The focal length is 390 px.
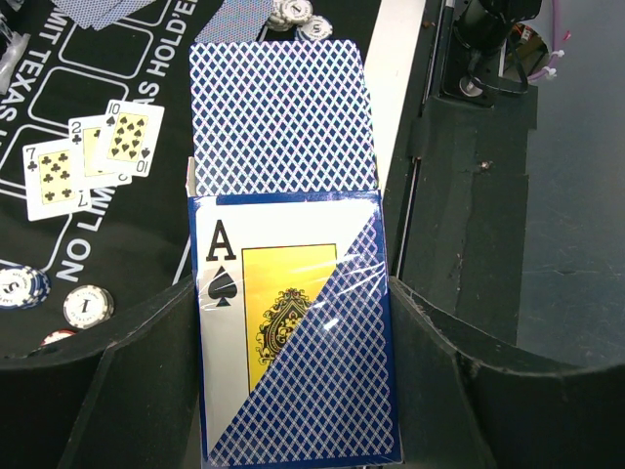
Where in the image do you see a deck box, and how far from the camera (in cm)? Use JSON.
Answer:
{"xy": [293, 380], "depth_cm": 12.1}

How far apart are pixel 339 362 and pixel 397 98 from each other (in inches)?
16.37

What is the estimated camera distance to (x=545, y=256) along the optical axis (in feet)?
1.414

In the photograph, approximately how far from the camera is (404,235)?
426 millimetres

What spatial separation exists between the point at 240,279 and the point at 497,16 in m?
0.474

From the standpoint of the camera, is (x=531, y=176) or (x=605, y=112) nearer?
(x=531, y=176)

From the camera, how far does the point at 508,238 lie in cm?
43.2

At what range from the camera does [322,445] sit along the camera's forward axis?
0.120 metres

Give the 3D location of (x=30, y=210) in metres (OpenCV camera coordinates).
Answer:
(-0.290, -0.029, 0.393)

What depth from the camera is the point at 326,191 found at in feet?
0.430

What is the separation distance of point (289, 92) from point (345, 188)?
0.134 feet

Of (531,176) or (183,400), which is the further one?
(531,176)

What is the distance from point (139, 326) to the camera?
0.086 metres

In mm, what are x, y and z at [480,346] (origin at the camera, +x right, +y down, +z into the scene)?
(36, 23, 80)

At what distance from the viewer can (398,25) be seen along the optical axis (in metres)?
0.496

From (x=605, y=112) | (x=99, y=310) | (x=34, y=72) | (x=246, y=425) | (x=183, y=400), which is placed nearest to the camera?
(x=183, y=400)

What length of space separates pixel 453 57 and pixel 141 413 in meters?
0.533

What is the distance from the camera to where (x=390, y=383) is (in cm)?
6.5
